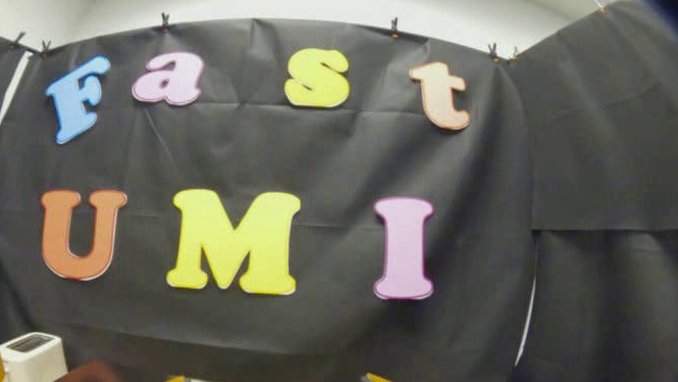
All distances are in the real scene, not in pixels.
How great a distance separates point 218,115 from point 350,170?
43.0 cm

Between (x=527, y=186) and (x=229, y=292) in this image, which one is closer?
(x=229, y=292)

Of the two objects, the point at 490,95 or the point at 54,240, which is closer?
the point at 54,240

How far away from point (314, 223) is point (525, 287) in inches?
27.01

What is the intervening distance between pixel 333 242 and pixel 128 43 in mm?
1138

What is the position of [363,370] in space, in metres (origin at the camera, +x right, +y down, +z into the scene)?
(0.088, 0.530, 0.752)

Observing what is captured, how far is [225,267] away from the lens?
79.1 centimetres

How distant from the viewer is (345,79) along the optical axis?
101.1 centimetres

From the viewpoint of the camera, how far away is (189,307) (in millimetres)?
740

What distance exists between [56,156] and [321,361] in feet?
3.659

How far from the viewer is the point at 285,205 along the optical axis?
2.831ft

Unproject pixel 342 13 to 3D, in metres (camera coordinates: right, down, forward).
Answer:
(0.060, -0.813, 1.127)

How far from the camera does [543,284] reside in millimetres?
797

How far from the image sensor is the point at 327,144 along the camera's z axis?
3.049 feet

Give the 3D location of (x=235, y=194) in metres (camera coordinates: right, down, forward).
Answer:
(-0.280, 0.006, 0.857)

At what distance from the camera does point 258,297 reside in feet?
2.544

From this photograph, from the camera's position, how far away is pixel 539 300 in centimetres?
79.1

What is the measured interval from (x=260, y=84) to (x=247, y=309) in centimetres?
76.7

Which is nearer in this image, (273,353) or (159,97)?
(273,353)

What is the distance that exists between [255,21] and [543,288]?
1375 mm

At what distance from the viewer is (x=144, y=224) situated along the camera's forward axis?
78.6 centimetres
